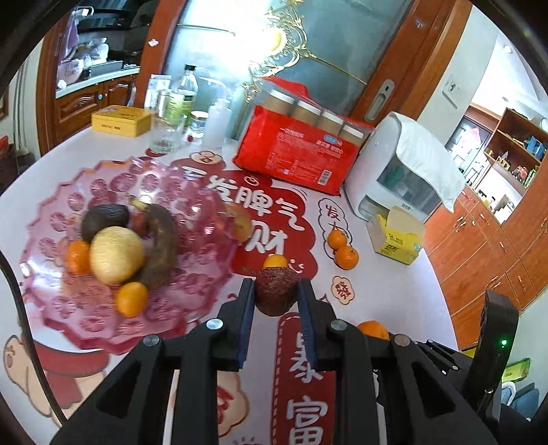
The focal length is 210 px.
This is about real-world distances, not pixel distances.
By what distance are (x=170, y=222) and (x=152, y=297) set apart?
99 millimetres

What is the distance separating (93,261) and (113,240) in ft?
0.105

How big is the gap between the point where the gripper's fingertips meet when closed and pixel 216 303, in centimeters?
14.5

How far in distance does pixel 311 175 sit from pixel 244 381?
45.0cm

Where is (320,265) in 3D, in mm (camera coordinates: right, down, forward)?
(83, 59, 359)

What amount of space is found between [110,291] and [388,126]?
2.042ft

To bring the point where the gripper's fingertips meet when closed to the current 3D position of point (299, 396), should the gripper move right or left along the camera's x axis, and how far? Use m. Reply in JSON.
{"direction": "right", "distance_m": 0.032}

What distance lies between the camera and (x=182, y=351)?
0.065 meters

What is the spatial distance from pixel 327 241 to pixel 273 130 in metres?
0.257

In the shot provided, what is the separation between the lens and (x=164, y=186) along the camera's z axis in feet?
0.928

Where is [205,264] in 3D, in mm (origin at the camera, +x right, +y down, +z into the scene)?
(-75, 36, 226)

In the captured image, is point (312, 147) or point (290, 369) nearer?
point (290, 369)

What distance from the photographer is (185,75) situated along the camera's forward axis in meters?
0.398

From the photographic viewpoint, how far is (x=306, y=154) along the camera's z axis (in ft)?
1.490

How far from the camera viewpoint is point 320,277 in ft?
1.116

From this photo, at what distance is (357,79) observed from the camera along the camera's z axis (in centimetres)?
45.1

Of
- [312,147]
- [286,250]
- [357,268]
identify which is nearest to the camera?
[286,250]

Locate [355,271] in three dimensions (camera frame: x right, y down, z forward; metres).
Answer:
(0.160, 0.077, 0.383)

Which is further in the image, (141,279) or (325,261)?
(325,261)

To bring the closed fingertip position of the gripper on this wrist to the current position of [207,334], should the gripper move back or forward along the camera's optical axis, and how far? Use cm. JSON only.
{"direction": "back", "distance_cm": 6.0}

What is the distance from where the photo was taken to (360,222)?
0.523m

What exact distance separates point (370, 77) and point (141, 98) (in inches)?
27.48

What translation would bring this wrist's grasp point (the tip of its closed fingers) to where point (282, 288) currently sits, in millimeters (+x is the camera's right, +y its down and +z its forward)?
(6, -2, -12)

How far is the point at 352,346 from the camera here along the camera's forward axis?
0.208 feet

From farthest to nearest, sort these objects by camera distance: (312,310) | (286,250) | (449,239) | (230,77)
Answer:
(449,239), (230,77), (286,250), (312,310)

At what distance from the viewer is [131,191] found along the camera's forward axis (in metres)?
0.266

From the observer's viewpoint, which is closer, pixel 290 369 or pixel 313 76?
pixel 290 369
